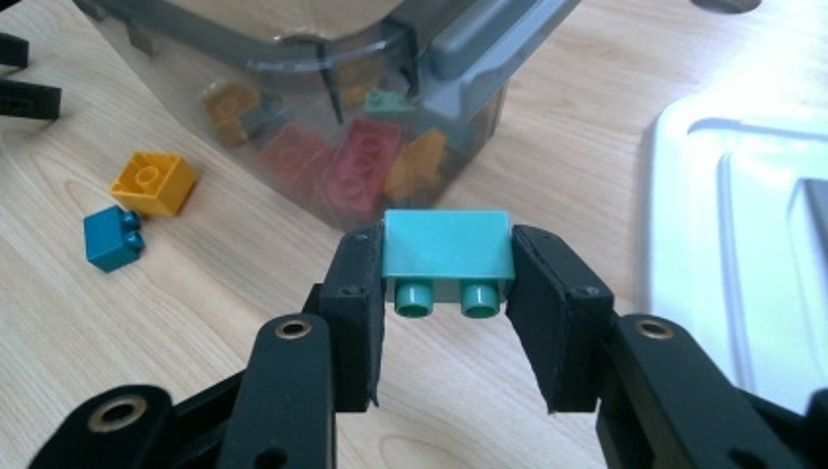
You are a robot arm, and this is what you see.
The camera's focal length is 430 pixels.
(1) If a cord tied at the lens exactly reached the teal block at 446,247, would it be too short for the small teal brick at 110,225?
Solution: yes
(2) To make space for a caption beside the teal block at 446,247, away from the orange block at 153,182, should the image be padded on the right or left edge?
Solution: right
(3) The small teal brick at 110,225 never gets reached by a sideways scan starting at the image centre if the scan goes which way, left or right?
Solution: right
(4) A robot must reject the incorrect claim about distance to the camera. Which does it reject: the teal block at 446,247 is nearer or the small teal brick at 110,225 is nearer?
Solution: the small teal brick is nearer
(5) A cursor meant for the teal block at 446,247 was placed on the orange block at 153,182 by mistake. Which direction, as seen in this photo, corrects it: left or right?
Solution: right
